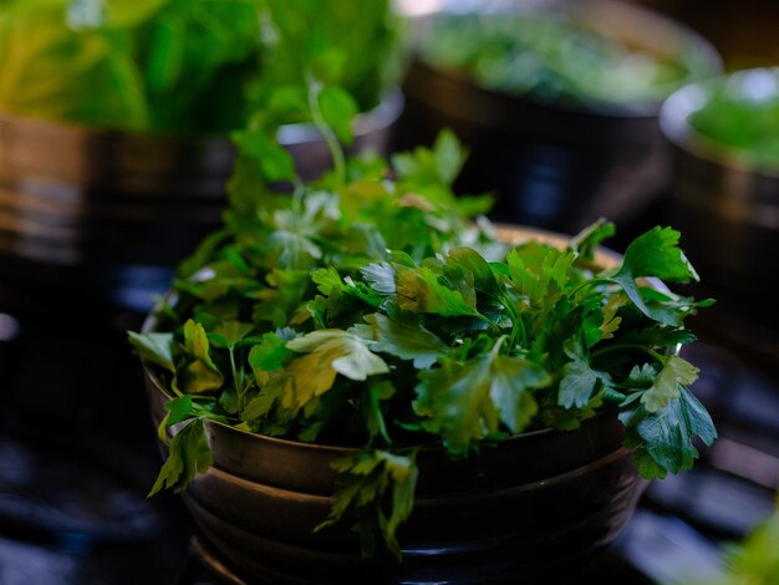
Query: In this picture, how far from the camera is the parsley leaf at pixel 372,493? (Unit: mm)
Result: 550 millimeters
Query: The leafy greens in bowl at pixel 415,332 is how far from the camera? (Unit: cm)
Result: 57.3 centimeters
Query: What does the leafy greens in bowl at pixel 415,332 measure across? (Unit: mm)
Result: 211 millimeters
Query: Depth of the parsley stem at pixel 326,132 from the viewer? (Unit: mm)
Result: 724 millimeters
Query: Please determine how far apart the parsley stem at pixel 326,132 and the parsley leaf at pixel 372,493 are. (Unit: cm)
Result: 22.6 centimeters
